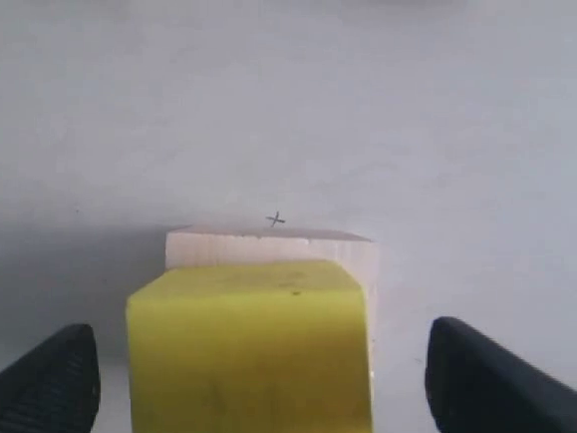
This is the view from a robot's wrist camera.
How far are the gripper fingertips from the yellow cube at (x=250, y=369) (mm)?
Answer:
5 millimeters
